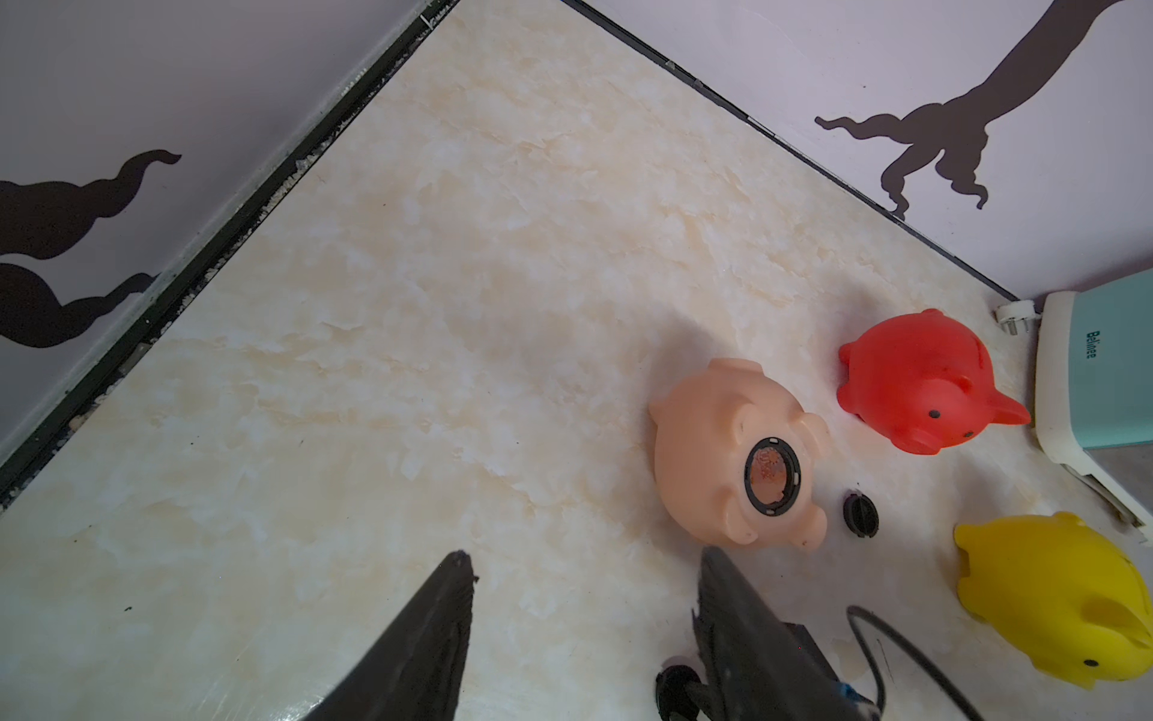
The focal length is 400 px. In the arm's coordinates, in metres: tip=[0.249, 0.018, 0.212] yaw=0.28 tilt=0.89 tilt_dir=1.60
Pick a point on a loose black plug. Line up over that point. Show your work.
Loose black plug: pixel (859, 513)
Spot straight below the gripper: (494, 538)
Gap right in the picture ~ 0.327 m
Gap up in the picture ~ 0.014 m
Picture right, in the arm's axes = (cos(yaw), sin(yaw)) = (cos(0.28), sin(0.28)) = (0.961, 0.276)
Picture up, in the arm's axes = (-sin(yaw), cos(yaw)) = (-0.276, 0.961)
Move = gap right * picture right + gap up * picture up = 0.327 * (0.961, 0.276) + 0.014 * (-0.276, 0.961) = (0.310, 0.104) m
New position = tip + move = (0.249, 0.018) + (0.310, 0.104) = (0.559, 0.122) m
Distance to move = sqrt(0.310**2 + 0.104**2) = 0.327 m
Already lined up (within 0.02 m)? 0.327 >= 0.02, so no
